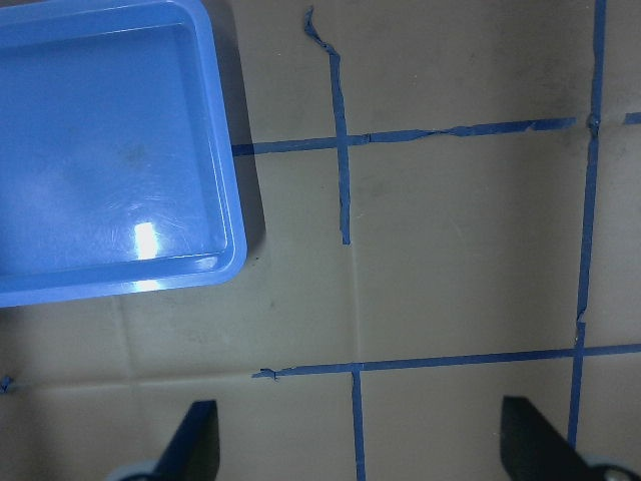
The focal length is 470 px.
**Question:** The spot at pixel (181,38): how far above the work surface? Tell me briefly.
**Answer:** Its height is 0.0 centimeters.

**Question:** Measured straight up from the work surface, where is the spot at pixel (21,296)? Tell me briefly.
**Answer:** Its height is 2.8 centimeters.

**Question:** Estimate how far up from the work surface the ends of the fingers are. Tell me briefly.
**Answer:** The drop is 31.2 centimeters.

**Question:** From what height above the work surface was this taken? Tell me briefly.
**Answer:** The camera is at 45.3 centimeters.

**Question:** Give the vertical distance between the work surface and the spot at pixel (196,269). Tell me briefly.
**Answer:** Its height is 2.1 centimeters.

